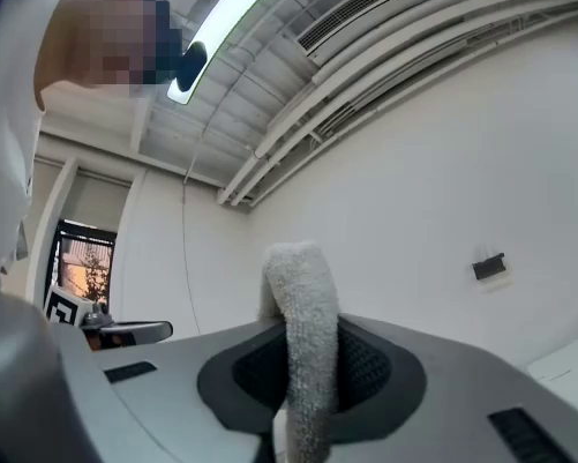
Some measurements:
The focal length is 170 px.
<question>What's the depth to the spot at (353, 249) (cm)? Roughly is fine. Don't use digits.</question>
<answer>one hundred forty-four centimetres</answer>
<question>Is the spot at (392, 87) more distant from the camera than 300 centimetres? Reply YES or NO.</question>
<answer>NO</answer>
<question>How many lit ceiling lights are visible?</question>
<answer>Just one.</answer>
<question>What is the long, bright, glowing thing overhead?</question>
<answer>A ceiling light.</answer>
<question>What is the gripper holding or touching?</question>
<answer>It appears to be holding a white, fuzzy piece of fabric.</answer>
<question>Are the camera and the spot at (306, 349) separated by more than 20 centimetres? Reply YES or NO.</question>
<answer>NO</answer>
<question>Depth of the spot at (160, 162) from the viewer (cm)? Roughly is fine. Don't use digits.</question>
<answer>two hundred eight centimetres</answer>
